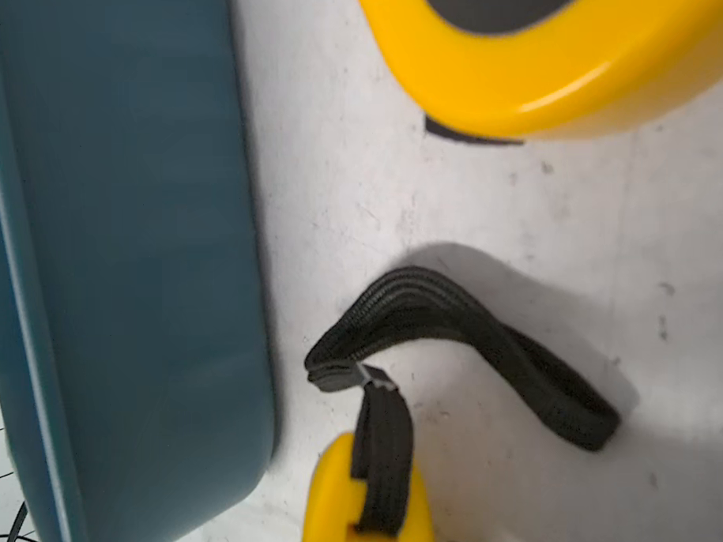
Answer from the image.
depth from camera for the point at [43, 9]
(in centimeters) Tell me briefly.
11.4 centimetres from the camera.
In this image, which is closer: the point at [385, 168] or the point at [227, 323]? Tell me briefly.
Pretty sure it's the point at [385, 168].
The point at [212, 466]: more than 20 centimetres from the lens or not? (yes/no)
no
Which is farther away in this picture, the point at [508, 446] or the point at [288, 499]? Tell me briefly.
The point at [288, 499] lies farther out.
Is the camera more than 7.7 centimetres away from the point at [51, 306]? (yes/no)
yes
Checking: how far is the point at [212, 466] from the point at [508, 446] in centimeters? Tell me briefly.
~8.4 centimetres
How far would I have to move to get from the point at [385, 168] to the point at [51, 306] in a straight line in centimeters? Tell me briefly.
Close to 7.6 centimetres.
